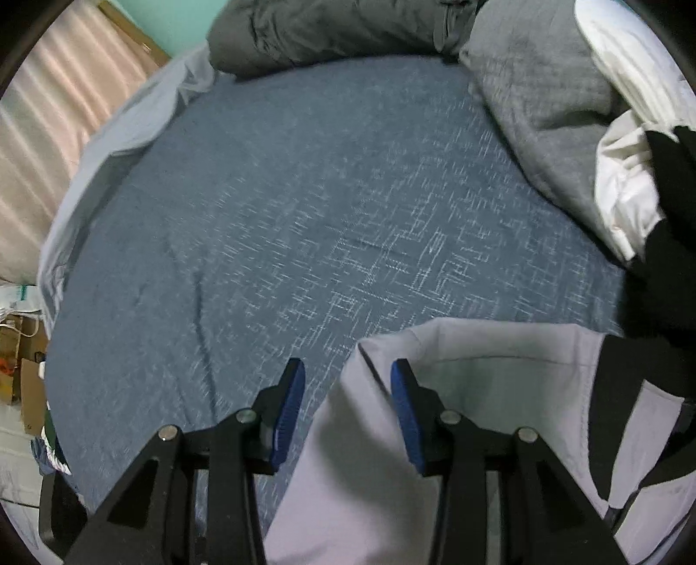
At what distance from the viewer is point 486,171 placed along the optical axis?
0.627 ft

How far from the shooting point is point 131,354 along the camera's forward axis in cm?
25.3

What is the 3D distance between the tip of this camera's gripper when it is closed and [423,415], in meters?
0.052

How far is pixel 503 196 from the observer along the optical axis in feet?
0.587

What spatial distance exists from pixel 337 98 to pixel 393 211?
233mm

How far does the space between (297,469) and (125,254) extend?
1.471 ft

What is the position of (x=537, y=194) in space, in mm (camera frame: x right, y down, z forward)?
(157, -87, 170)

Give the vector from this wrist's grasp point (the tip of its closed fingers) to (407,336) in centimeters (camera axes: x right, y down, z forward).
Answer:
(3.3, -1.5, 2.5)

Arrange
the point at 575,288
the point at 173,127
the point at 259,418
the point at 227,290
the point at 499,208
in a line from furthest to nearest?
the point at 173,127
the point at 227,290
the point at 499,208
the point at 575,288
the point at 259,418

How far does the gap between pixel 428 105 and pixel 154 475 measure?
1.212 feet

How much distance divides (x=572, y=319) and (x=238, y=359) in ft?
0.833

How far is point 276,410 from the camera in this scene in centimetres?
8.5

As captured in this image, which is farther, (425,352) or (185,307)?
(185,307)

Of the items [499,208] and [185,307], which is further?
[185,307]

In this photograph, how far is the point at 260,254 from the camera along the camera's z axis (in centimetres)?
23.3

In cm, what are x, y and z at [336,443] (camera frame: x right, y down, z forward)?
(-0.8, 8.9, 14.7)

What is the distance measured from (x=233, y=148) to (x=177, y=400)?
0.344m

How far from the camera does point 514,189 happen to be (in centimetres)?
17.8

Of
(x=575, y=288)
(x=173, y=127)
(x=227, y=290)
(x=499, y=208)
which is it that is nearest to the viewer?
(x=575, y=288)

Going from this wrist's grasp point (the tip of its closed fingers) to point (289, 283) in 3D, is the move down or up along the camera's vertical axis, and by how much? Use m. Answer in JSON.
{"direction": "up", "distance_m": 0.049}

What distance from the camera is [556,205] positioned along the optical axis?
0.529ft

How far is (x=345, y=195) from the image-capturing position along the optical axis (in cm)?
22.6

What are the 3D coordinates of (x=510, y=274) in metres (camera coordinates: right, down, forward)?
(0.111, -0.017, 0.160)

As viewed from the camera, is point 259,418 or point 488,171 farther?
point 488,171

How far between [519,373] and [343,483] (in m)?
0.128

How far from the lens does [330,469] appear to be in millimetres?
142

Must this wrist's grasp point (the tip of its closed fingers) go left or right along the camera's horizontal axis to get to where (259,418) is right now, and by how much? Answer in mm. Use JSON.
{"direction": "left", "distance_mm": 30}
